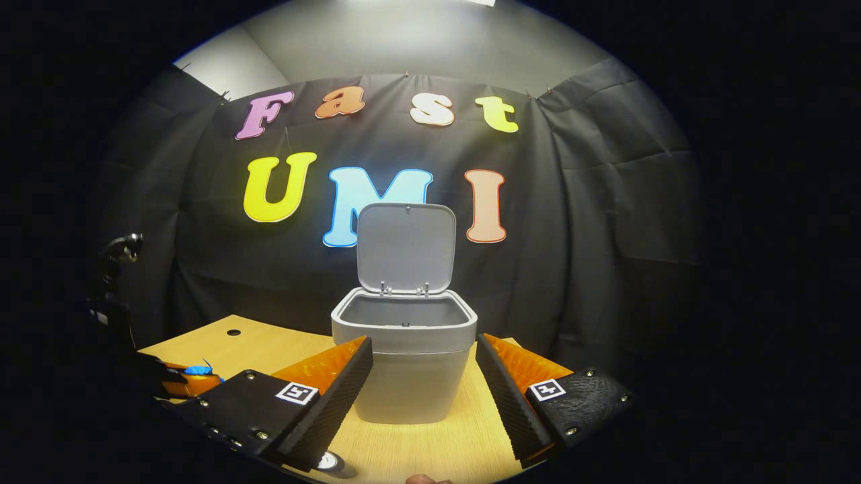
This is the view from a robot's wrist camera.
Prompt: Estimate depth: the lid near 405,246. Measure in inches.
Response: 16.3 in.

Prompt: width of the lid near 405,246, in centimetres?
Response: 19.3 cm.

